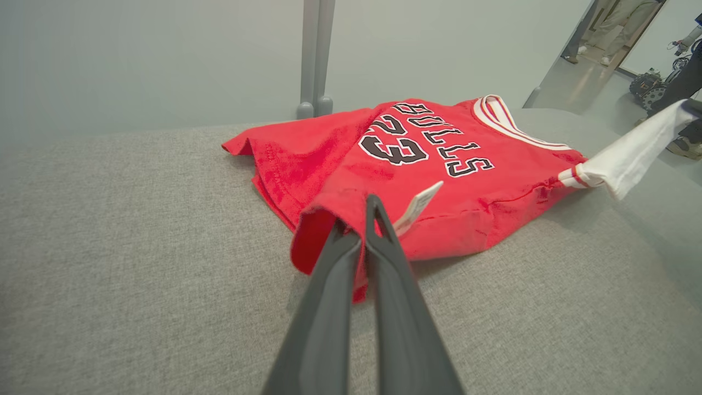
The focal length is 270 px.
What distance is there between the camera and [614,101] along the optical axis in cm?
215.6

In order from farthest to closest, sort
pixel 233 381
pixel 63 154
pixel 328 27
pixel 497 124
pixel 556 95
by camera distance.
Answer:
pixel 556 95, pixel 328 27, pixel 497 124, pixel 63 154, pixel 233 381

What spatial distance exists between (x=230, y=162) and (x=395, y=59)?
0.545m

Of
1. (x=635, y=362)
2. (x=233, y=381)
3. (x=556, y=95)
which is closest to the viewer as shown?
(x=233, y=381)

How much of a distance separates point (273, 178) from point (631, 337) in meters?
0.282

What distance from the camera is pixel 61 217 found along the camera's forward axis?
16.4 centimetres

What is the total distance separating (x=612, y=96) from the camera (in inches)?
87.44

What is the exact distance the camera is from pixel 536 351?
6.07 inches

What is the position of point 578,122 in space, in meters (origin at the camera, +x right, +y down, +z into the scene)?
(0.451, -0.133, 0.513)

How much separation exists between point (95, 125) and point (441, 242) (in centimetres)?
57.0

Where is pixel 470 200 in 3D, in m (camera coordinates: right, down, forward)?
(0.101, 0.009, 0.224)

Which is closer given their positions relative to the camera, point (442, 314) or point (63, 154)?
point (442, 314)

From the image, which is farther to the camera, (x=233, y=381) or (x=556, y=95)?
(x=556, y=95)

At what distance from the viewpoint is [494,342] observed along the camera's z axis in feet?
0.506

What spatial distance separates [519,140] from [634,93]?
10.156ft

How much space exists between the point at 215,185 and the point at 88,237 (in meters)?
0.081

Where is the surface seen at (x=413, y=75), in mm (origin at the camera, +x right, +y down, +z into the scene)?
(166, -298, 697)

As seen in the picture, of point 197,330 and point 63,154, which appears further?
point 63,154

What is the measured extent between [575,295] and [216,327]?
24.0cm

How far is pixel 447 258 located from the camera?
191 mm

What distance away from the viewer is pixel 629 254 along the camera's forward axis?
0.770 ft

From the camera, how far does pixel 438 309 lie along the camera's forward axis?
16.3cm

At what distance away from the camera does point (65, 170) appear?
0.196 m
